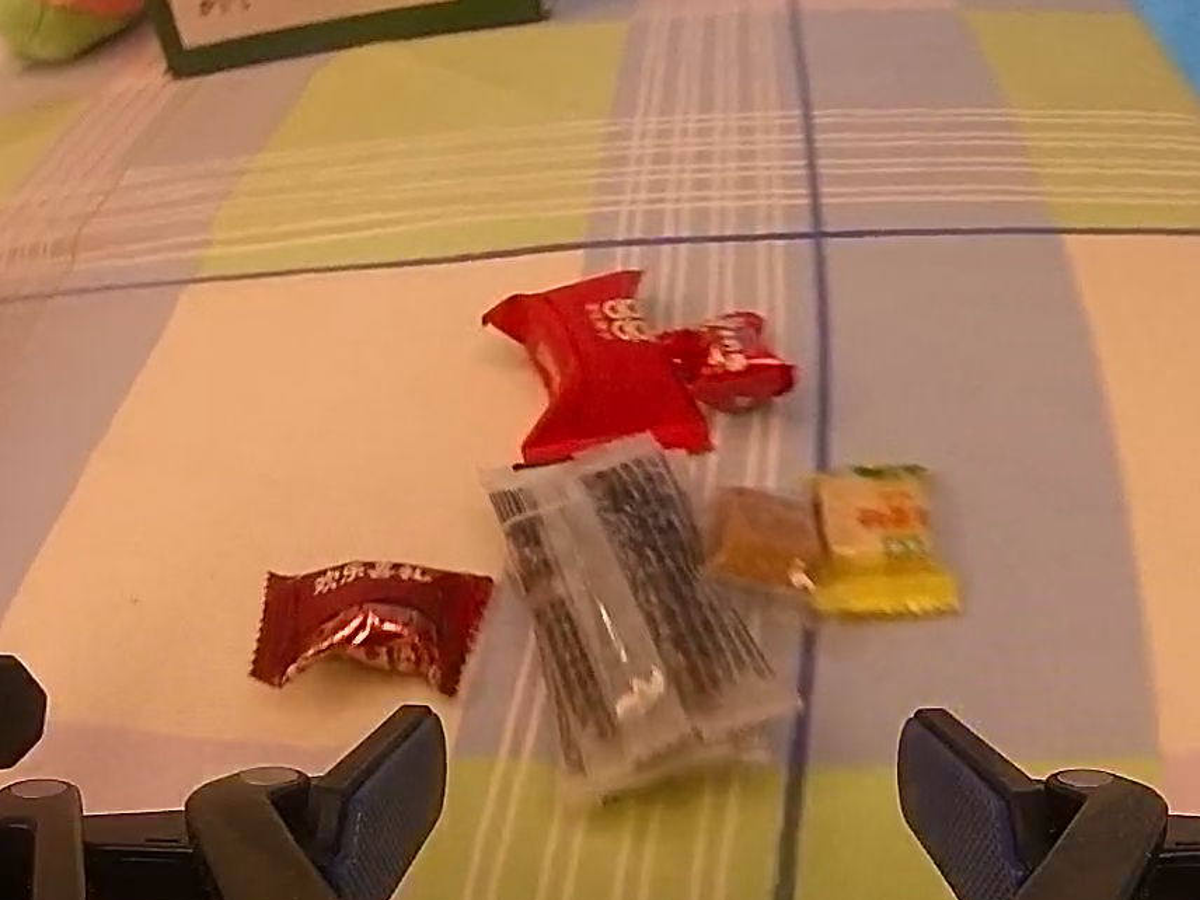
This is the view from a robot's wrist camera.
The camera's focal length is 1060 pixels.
Query: Relative to the dark red candy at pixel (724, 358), which way is the red wrapper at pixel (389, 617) in the photo: right or left?
Result: left
Query: Is the dark red candy too wide for a 42 mm grip?
Result: no
Query: When the dark red candy is moved to the red wrapper, is the motion up or down in the image?
Result: down
